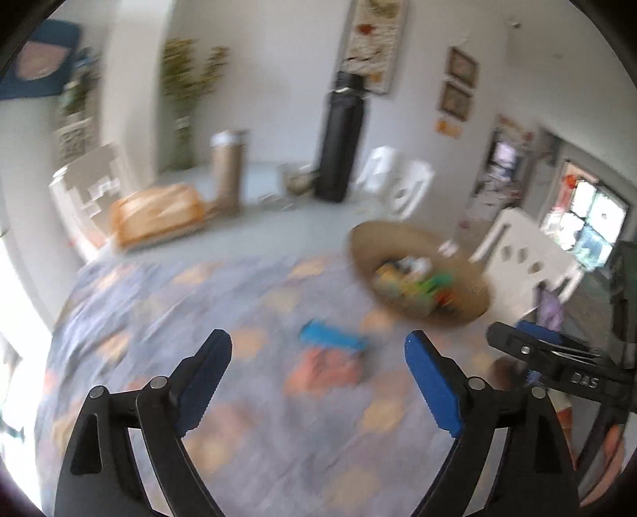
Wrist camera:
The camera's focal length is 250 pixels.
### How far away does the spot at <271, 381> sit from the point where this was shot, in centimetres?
Around 24.3cm.

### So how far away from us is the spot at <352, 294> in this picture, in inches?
That's 15.1in.

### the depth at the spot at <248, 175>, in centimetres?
About 79.9cm.

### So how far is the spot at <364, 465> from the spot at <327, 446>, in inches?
About 1.7in apart.

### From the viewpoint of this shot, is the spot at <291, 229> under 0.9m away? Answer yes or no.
Yes.

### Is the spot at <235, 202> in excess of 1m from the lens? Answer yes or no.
No.

